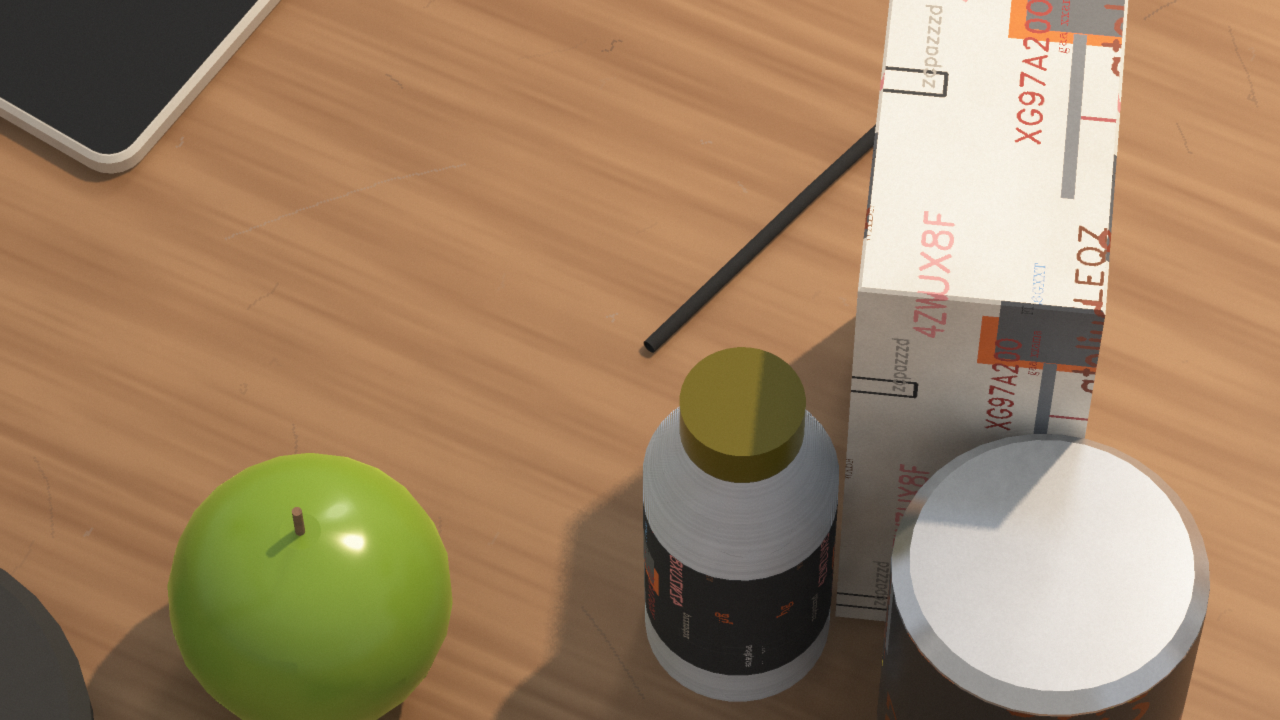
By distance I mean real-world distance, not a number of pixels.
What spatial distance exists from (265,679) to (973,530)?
0.181 metres

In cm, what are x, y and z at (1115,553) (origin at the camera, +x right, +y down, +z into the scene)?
(11.0, 4.5, 95.5)

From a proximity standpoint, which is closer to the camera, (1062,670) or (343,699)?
(1062,670)

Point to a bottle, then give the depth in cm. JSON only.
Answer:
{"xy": [739, 529], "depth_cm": 98.8}

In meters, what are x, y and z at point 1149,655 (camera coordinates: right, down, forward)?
(0.116, 0.068, 0.942)

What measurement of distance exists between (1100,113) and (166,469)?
0.285m

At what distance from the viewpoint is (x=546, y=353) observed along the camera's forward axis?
1.113 m

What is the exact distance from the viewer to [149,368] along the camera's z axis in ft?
3.647

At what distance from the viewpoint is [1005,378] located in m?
0.958

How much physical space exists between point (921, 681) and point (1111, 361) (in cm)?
18.0

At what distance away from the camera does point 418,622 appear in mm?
1018

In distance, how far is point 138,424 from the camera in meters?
1.103

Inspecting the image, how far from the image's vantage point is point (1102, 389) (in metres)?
1.106

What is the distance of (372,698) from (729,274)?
0.569 ft

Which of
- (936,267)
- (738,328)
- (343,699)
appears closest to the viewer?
(936,267)

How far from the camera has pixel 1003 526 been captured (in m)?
0.959

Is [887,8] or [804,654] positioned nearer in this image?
[804,654]

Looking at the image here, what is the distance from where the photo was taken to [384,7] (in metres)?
1.173
